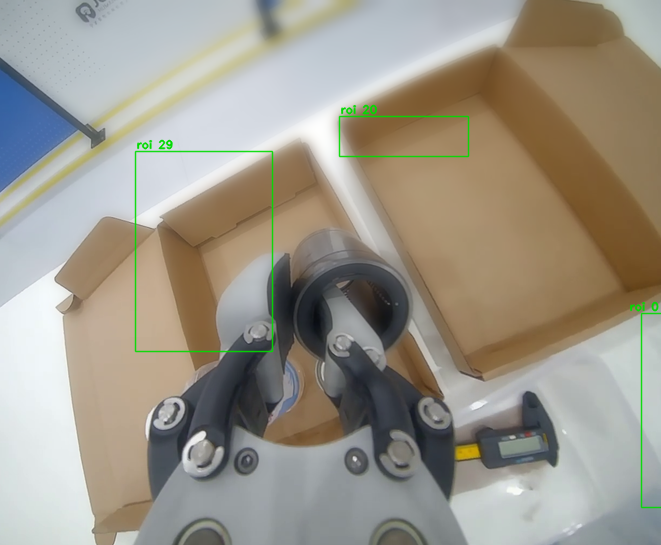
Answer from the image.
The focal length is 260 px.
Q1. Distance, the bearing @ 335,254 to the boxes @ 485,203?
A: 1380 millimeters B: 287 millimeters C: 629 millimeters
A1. B

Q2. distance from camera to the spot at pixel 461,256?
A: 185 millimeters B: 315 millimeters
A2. B

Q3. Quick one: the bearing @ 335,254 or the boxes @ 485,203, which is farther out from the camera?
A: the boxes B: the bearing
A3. A

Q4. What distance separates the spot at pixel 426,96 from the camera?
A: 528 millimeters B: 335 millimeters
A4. B

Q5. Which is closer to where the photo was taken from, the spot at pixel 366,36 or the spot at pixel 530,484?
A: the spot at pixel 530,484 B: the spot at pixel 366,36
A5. A

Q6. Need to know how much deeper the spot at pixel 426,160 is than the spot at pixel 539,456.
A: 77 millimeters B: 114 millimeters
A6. B

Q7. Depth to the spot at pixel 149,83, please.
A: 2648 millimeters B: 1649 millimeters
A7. B

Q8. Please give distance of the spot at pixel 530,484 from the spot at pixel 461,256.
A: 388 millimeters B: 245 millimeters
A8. B

